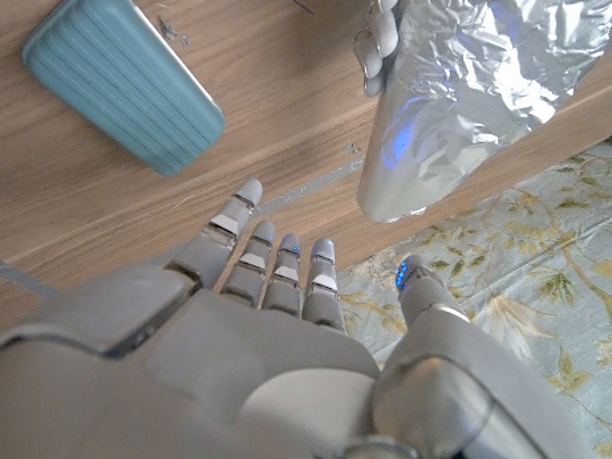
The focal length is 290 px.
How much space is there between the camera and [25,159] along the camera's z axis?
255 mm

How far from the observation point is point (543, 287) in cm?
49.5

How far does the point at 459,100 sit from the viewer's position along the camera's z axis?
19.1cm

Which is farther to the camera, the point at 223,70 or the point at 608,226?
the point at 608,226

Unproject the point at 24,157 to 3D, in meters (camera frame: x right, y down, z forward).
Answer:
(-0.242, -0.057, 0.254)

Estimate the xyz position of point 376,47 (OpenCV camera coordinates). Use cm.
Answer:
(4.5, -10.8, 19.4)

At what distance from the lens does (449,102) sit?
192 millimetres

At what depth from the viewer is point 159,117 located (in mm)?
229

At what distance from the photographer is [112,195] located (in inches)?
12.16

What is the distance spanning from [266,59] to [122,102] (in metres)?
0.131

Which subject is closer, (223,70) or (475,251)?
(223,70)

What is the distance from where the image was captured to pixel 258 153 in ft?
1.138

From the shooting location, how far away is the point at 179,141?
0.812 ft

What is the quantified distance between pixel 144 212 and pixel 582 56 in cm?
39.3

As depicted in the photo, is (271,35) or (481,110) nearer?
(481,110)

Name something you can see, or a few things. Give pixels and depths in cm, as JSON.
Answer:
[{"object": "soap box", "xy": [126, 80], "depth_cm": 20.6}, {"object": "foil sheet", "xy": [473, 85], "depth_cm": 18.7}]

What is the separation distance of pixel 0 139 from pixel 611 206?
891 mm

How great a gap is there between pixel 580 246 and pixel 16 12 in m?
0.767
